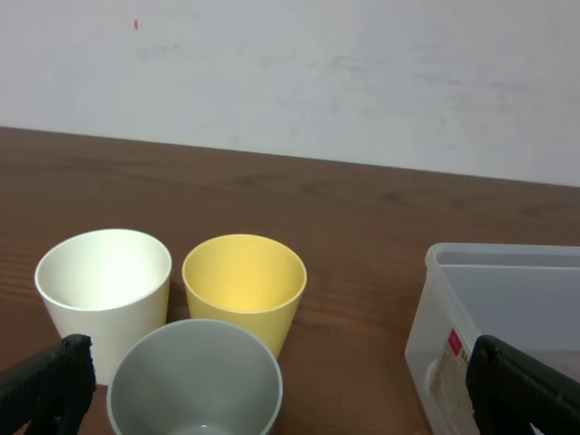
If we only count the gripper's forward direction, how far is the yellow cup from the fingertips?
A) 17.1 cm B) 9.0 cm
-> A
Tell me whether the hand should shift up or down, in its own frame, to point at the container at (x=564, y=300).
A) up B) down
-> B
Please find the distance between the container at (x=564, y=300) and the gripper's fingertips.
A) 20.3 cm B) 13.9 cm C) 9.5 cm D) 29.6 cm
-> D
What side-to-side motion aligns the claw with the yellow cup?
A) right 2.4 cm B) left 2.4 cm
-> B
